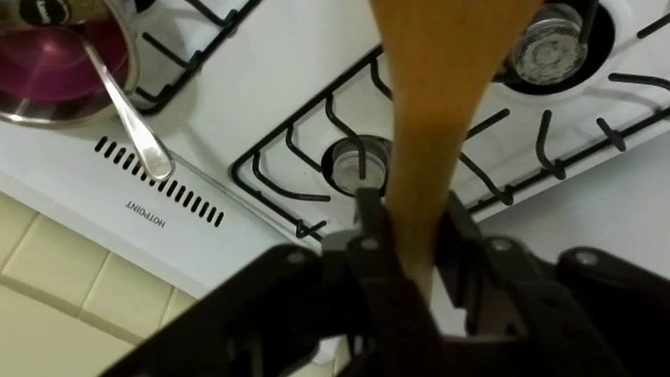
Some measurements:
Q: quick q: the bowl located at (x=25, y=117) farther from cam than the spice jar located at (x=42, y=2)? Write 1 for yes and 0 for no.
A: 1
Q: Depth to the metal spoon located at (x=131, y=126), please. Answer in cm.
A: Approximately 37.1 centimetres.
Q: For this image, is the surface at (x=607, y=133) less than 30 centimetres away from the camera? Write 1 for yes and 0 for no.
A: 0
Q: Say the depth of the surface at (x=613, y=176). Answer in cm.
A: 55.4 centimetres, roughly.
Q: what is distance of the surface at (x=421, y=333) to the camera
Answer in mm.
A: About 91 millimetres.
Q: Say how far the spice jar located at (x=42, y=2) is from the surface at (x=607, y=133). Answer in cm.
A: That's roughly 46.6 centimetres.
